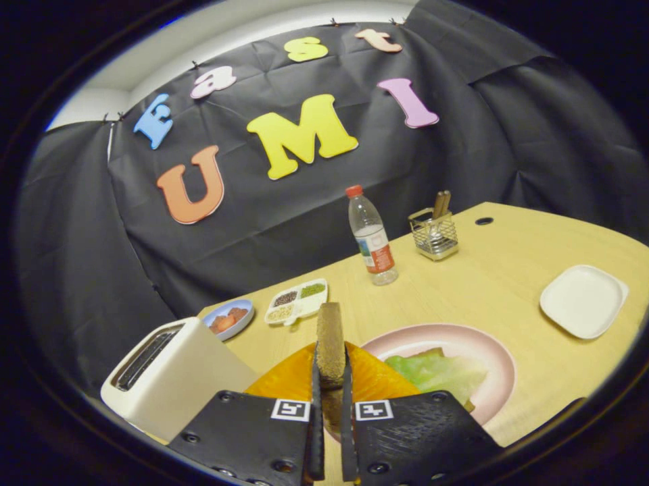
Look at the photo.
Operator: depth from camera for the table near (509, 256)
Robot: roughly 31.9 centimeters
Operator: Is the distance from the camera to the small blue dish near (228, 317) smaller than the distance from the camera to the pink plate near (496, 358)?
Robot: no
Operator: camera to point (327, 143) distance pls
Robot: roughly 72.9 centimeters
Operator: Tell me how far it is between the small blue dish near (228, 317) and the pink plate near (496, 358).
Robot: roughly 59.1 centimeters
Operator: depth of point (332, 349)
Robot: roughly 11.1 centimeters
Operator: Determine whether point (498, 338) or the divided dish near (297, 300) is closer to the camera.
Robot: point (498, 338)
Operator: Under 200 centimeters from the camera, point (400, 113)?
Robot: yes
